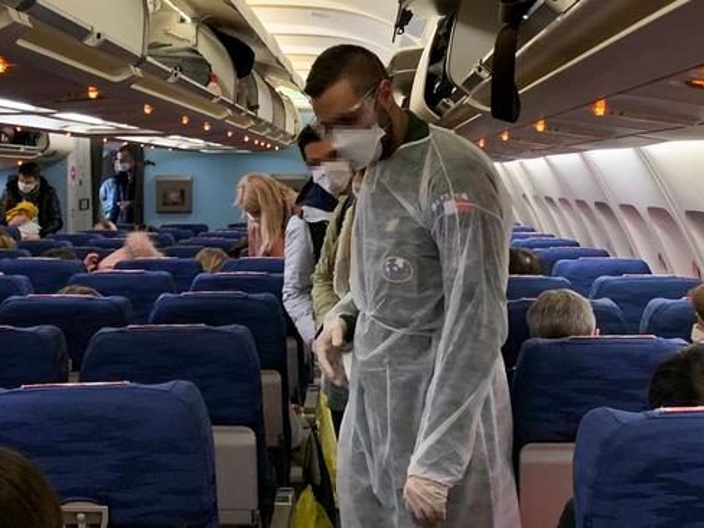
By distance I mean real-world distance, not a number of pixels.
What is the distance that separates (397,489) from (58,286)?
5453 millimetres

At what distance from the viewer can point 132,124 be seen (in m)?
12.1

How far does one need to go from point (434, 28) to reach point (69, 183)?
11.7 m

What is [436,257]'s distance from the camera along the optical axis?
2647 mm

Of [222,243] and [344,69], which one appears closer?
[344,69]

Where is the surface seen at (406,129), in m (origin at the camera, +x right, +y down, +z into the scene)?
(0.14, -0.35, 2.71)

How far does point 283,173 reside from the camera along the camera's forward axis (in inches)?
1142

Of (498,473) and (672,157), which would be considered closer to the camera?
(498,473)

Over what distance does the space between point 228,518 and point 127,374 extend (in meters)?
0.73

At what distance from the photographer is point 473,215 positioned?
250cm

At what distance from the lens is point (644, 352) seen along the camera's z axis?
3.53 meters

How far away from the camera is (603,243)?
46.5ft

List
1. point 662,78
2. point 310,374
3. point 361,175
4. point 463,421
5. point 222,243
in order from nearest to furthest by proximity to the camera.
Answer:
point 463,421, point 361,175, point 662,78, point 310,374, point 222,243

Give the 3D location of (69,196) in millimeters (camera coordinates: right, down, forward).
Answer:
(-5300, -1261, 19661)

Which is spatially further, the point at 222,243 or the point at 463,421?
the point at 222,243

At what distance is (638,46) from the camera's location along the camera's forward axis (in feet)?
12.6

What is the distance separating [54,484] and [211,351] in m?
1.19

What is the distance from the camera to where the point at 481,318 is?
97.6 inches

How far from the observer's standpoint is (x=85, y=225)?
2003cm

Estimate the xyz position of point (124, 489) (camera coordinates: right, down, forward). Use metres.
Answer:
(-0.59, 0.59, 2.72)

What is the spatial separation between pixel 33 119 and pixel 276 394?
7015 millimetres

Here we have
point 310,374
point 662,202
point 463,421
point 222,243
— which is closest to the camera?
point 463,421

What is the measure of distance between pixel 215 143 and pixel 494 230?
18543 millimetres
